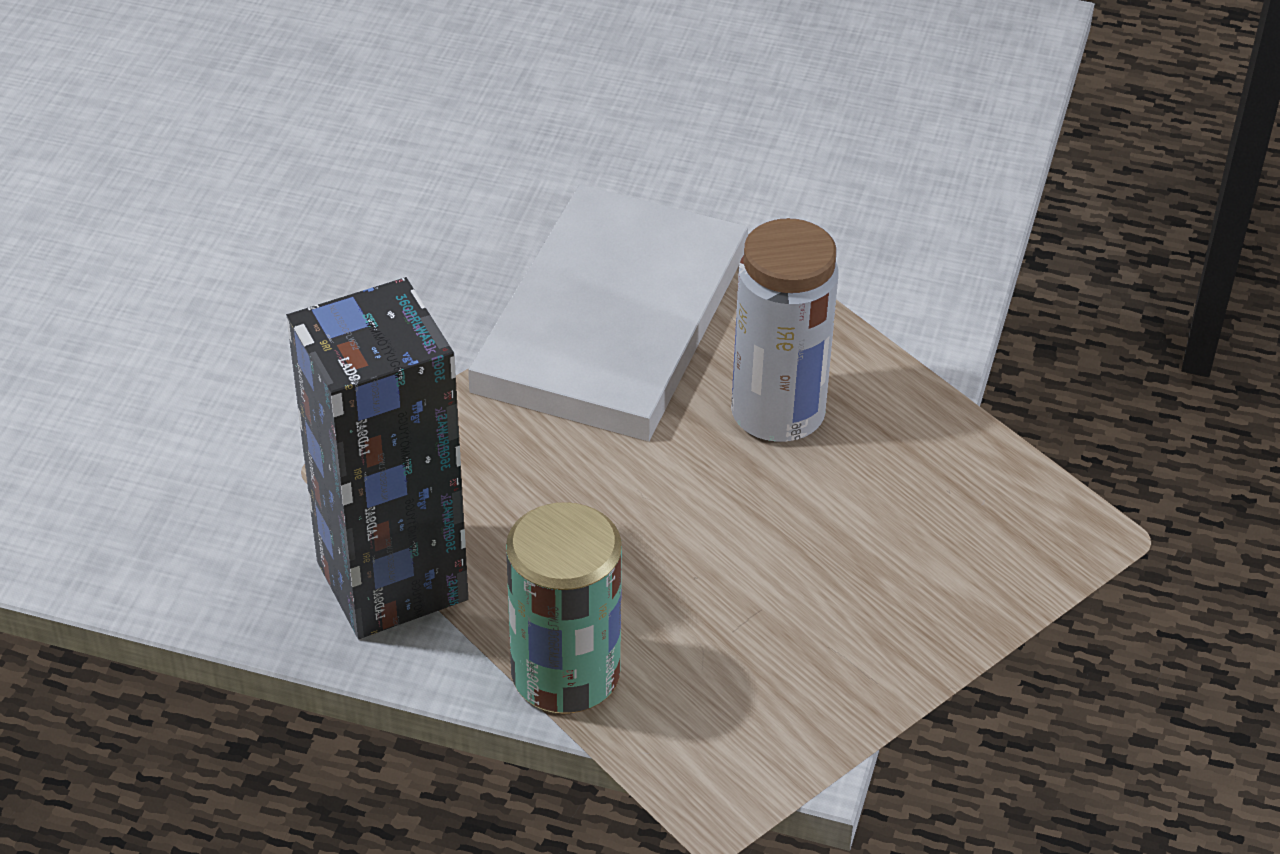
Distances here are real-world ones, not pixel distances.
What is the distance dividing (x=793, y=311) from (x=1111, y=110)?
1.95 m

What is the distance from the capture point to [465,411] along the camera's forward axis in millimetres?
1629

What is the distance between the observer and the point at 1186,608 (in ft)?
8.95

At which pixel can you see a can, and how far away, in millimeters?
[564,606], 1377 millimeters

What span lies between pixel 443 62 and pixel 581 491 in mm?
469

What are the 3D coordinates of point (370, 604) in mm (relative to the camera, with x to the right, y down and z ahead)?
(-163, 107, 1472)

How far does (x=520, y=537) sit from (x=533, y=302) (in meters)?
0.32

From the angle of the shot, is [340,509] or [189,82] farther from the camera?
[189,82]

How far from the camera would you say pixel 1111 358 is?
300.7cm

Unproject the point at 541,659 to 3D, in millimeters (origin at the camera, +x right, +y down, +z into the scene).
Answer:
(-57, 135, 1416)

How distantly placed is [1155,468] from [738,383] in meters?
1.40

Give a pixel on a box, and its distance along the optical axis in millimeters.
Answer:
(381, 454), 1388 millimeters

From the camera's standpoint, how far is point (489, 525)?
1558 mm

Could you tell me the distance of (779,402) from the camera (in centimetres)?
157.9

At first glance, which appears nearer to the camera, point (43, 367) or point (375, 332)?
point (375, 332)

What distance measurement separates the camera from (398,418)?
1.38 metres

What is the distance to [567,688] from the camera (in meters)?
1.43

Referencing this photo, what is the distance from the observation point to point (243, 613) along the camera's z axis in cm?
150.4

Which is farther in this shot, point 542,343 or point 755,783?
point 542,343
